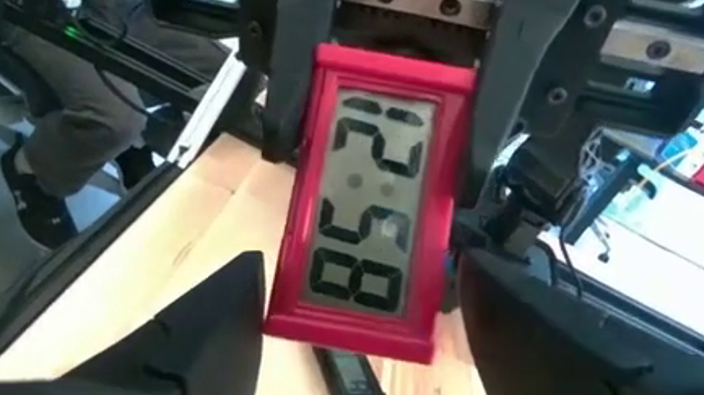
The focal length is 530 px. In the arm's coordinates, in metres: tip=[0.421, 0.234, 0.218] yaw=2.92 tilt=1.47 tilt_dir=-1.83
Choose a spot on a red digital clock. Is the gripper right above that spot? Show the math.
Red digital clock: pixel (365, 204)
Going straight down, the gripper lands at: (374, 267)
Error right in the picture ≈ -0.007 m
Error up in the picture ≈ 0.003 m
Picture right, in the arm's axes = (cos(yaw), sin(yaw)) = (cos(2.92), sin(2.92)) = (-0.976, 0.220)
Picture up, in the arm's axes = (-sin(yaw), cos(yaw)) = (-0.220, -0.976)
Move = error right * picture right + error up * picture up = -0.007 * (-0.976, 0.220) + 0.003 * (-0.220, -0.976) = (0.006, -0.004) m
New position = tip + move = (0.421, 0.234) + (0.006, -0.004) = (0.427, 0.230) m
Distance to move = sqrt(0.006^2 + (-0.004)^2) = 0.007 m
Lined up (within 0.02 m)? 0.007 < 0.02, so yes
